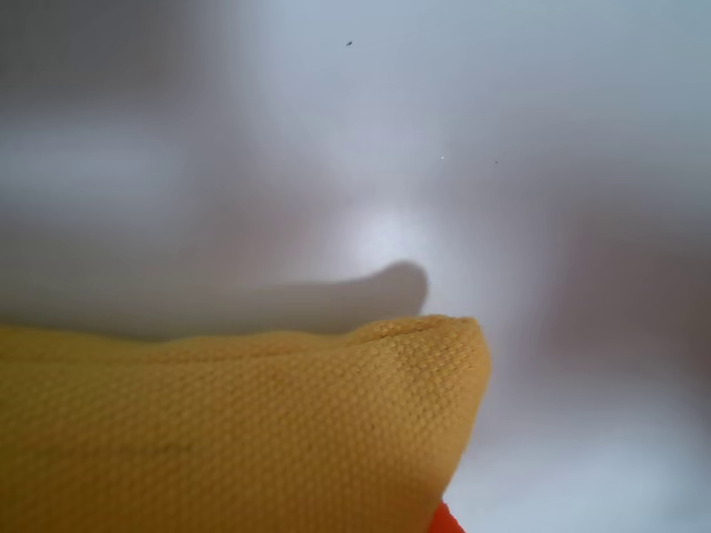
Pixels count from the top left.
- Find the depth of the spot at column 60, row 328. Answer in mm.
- 94 mm or so.
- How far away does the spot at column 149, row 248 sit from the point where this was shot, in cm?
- Close to 9.1 cm.
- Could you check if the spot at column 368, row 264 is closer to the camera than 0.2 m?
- yes
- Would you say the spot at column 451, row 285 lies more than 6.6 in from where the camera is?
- no
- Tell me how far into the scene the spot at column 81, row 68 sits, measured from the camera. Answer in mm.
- Close to 74 mm.
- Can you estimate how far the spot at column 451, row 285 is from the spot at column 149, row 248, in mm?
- Around 80 mm, point to point.
